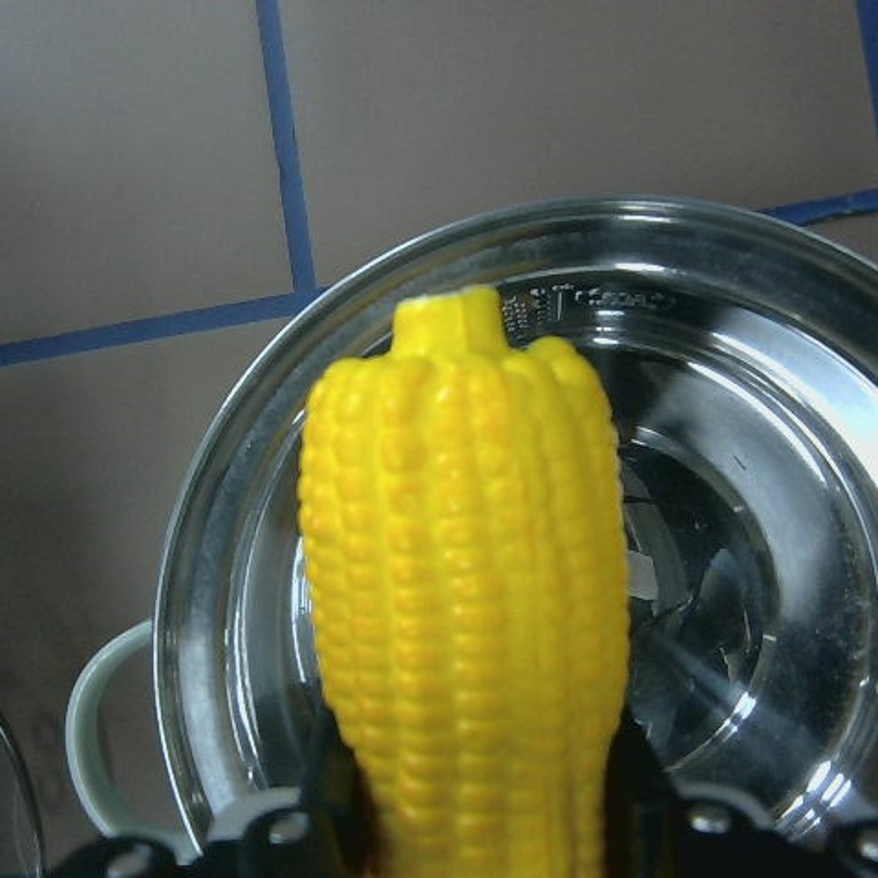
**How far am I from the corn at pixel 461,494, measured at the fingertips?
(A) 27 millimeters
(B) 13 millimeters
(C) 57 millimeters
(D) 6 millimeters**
(C) 57 millimeters

